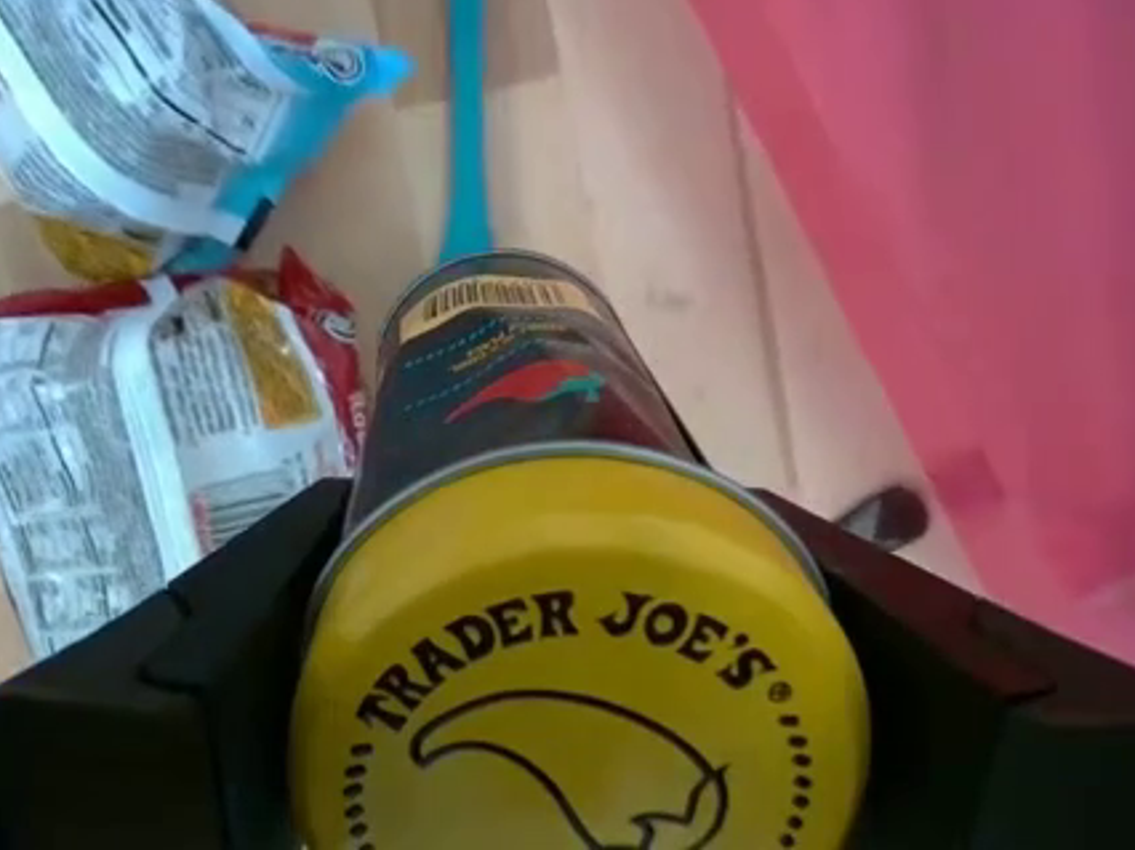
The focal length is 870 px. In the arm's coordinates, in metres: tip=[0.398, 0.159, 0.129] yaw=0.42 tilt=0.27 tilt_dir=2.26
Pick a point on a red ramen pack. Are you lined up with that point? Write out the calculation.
Red ramen pack: at (145, 435)
Where the gripper would land: (546, 524)
Gap right in the picture ≈ -0.092 m
Gap up in the picture ≈ -0.005 m (as if seen from straight overhead; perspective puts the point's pixel above the landing spot)
Picture right, in the arm's axes = (cos(yaw), sin(yaw)) = (cos(0.42), sin(0.42)) = (0.913, 0.408)
Picture up, in the arm's axes = (-sin(yaw), cos(yaw)) = (-0.408, 0.913)
Move = gap right · picture right + gap up · picture up = -0.092 · (0.913, 0.408) + (-0.005) · (-0.408, 0.913) = (-0.082, -0.042) m
New position = tip + move = (0.398, 0.159) + (-0.082, -0.042) = (0.316, 0.117) m
Distance to move = √((-0.082)² + (-0.042)²) = 0.092 m
Lined up (within 0.02 m)? 0.092 ≥ 0.02, so no
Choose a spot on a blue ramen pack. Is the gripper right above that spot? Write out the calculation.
Blue ramen pack: at (49, 25)
Where the gripper would land: (546, 524)
Gap right in the picture ≈ -0.102 m
Gap up in the picture ≈ 0.083 m
Picture right, in the arm's axes = (cos(yaw), sin(yaw)) = (cos(0.42), sin(0.42)) = (0.913, 0.408)
Picture up, in the arm's axes = (-sin(yaw), cos(yaw)) = (-0.408, 0.913)
Move = gap right · picture right + gap up · picture up = -0.102 · (0.913, 0.408) + 0.083 · (-0.408, 0.913) = (-0.127, 0.034) m
New position = tip + move = (0.398, 0.159) + (-0.127, 0.034) = (0.271, 0.193) m
Distance to move = √((-0.127)² + 0.034²) = 0.131 m
Lined up (within 0.02 m)? 0.131 ≥ 0.02, so no
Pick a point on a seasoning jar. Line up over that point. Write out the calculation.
Seasoning jar: at (528, 560)
Where the gripper would land: (546, 524)
Gap right in the picture ≈ -0.003 m
Gap up in the picture ≈ 0.010 m (as if seen from straight overhead; perspective puts the point's pixel below the landing spot)
Picture right, in the arm's axes = (cos(yaw), sin(yaw)) = (cos(0.42), sin(0.42)) = (0.913, 0.408)
Picture up, in the arm's axes = (-sin(yaw), cos(yaw)) = (-0.408, 0.913)
Move = gap right · picture right + gap up · picture up = -0.003 · (0.913, 0.408) + 0.010 · (-0.408, 0.913) = (-0.007, 0.008) m
New position = tip + move = (0.398, 0.159) + (-0.007, 0.008) = (0.391, 0.167) m
Distance to move = √((-0.007)² + 0.008²) = 0.011 m
Lined up already (within 0.02 m)? 0.011 < 0.02, so yes
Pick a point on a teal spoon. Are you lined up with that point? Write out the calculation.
Teal spoon: at (467, 78)
Where the gripper would land: (546, 524)
Gap right in the picture ≈ -0.020 m
Gap up in the picture ≈ 0.086 m
Picture right, in the arm's axes = (cos(yaw), sin(yaw)) = (cos(0.42), sin(0.42)) = (0.913, 0.408)
Picture up, in the arm's axes = (-sin(yaw), cos(yaw)) = (-0.408, 0.913)
Move = gap right · picture right + gap up · picture up = -0.020 · (0.913, 0.408) + 0.086 · (-0.408, 0.913) = (-0.053, 0.070) m
New position = tip + move = (0.398, 0.159) + (-0.053, 0.070) = (0.345, 0.229) m
Distance to move = √((-0.053)² + 0.070²) = 0.088 m
Lined up (within 0.02 m)? 0.088 ≥ 0.02, so no
